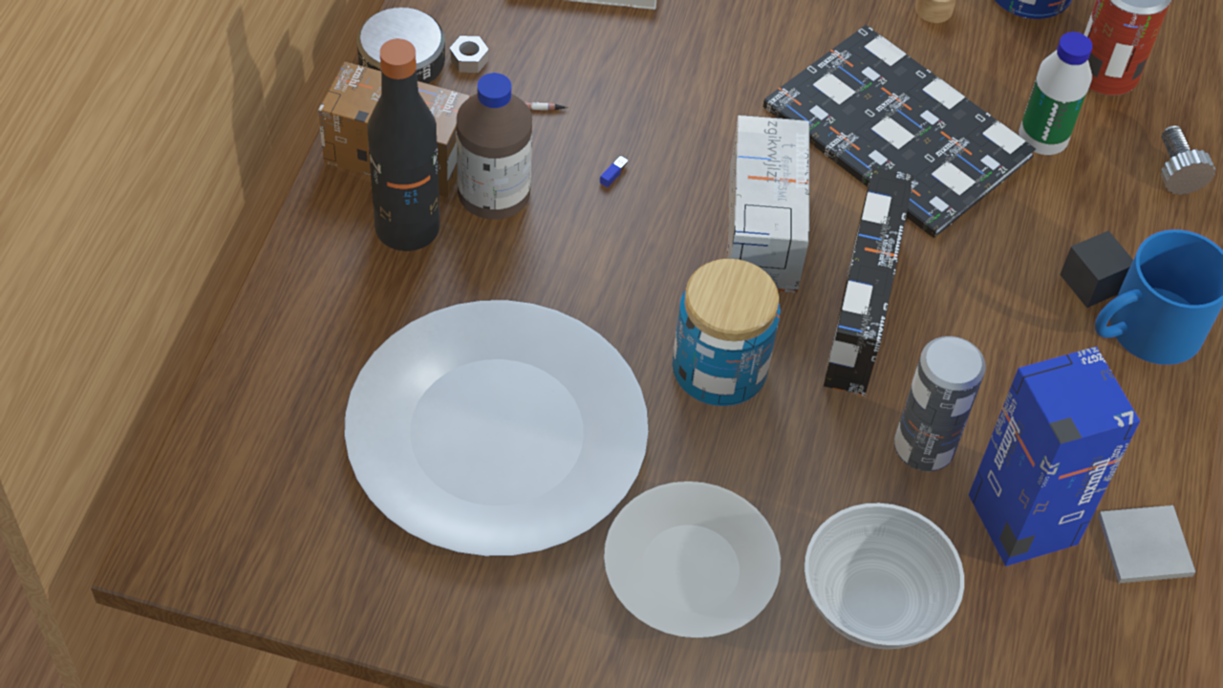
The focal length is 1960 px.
the jar at pixel (725, 332) depth from viewpoint: 1.6 m
the can at pixel (408, 29) vs the spot at (1060, 535) nearer camera: the spot at (1060, 535)
distance to the spot at (1209, 546) minus distance to the spot at (742, 509): 1.0 m
depth at the plate at pixel (496, 427): 1.7 m
point-to-point distance the plate at pixel (496, 427)–the box at pixel (868, 282): 0.3 m
more distant of the spot at (622, 180) / the spot at (120, 603): the spot at (622, 180)
